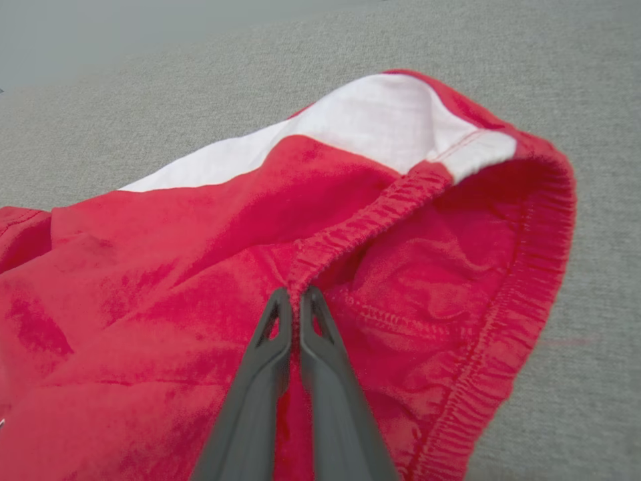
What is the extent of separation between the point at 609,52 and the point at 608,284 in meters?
0.133

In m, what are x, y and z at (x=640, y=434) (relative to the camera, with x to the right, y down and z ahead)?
(0.099, 0.060, 0.100)

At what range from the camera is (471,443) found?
105 mm

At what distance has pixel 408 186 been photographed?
0.106 m

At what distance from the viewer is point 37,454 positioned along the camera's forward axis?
0.079 m

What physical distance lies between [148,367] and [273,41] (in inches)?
10.32

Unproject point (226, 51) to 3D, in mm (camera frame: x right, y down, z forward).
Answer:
(-79, -157, 279)

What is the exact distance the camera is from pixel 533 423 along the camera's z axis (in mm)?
107

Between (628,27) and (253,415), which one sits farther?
(628,27)

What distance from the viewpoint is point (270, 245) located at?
0.419 feet

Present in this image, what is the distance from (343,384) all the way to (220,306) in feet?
0.193

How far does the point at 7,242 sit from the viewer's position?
14.9 centimetres

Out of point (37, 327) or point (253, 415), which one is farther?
point (37, 327)

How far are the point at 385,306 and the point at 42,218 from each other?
18.7cm

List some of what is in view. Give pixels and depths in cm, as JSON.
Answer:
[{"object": "red shorts", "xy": [164, 267], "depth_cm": 13.2}]

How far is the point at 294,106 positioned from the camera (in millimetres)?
209

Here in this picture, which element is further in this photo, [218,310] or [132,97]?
[132,97]

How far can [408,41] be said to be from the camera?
0.724 ft
